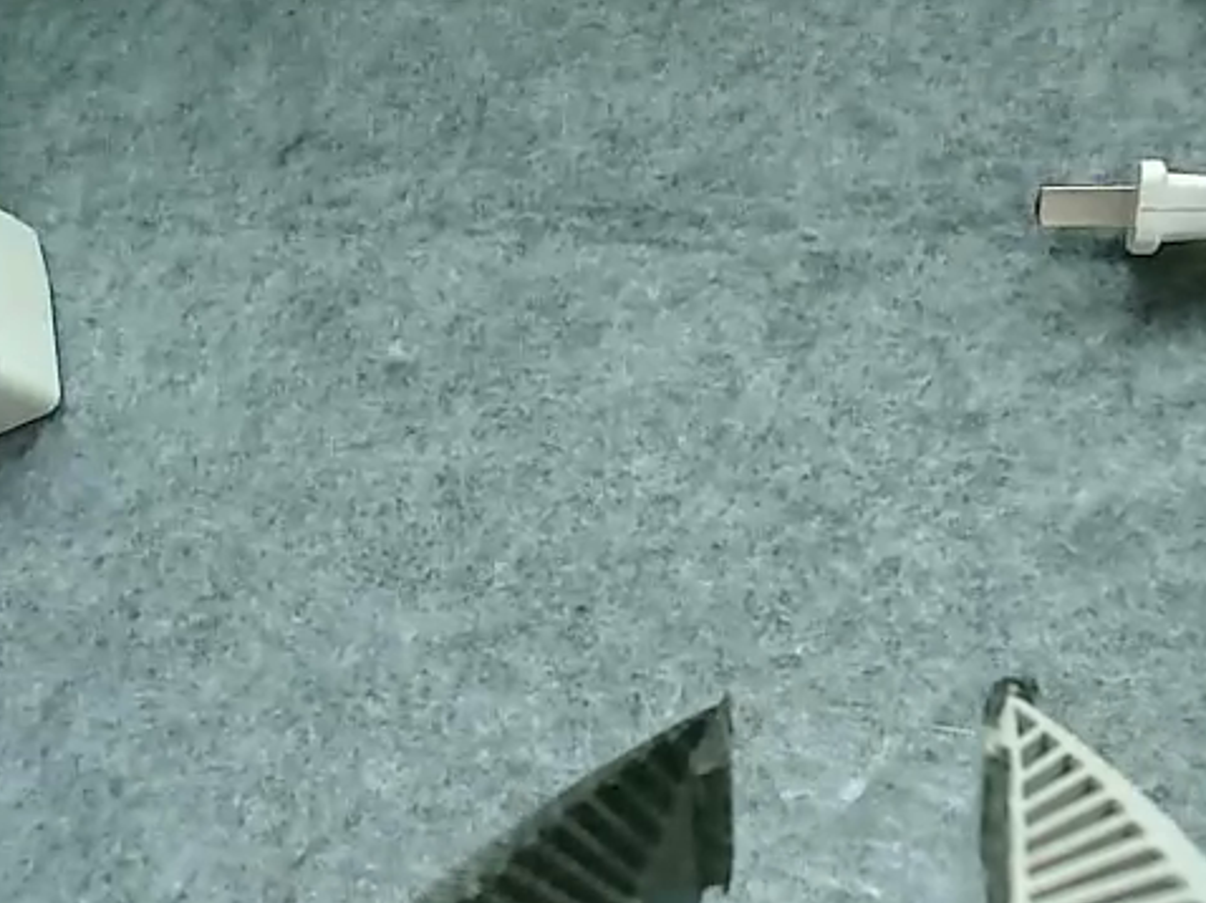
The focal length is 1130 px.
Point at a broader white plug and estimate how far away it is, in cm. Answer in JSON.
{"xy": [8, 341], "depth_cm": 24.1}
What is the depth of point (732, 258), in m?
0.218
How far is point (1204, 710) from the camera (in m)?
0.179
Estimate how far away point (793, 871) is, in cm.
18.8
